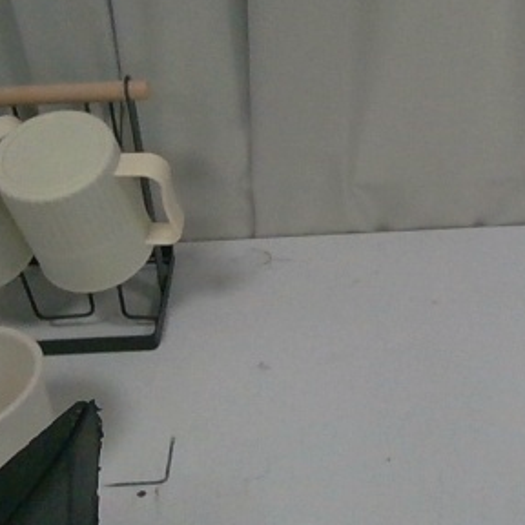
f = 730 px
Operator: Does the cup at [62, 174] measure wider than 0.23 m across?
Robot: no
